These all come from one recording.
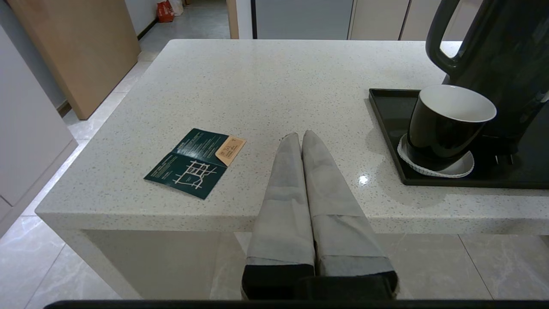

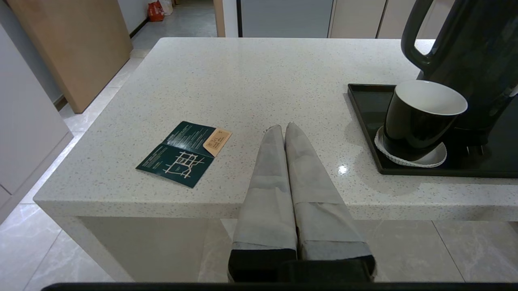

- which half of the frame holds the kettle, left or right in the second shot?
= right
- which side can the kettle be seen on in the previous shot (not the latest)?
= right
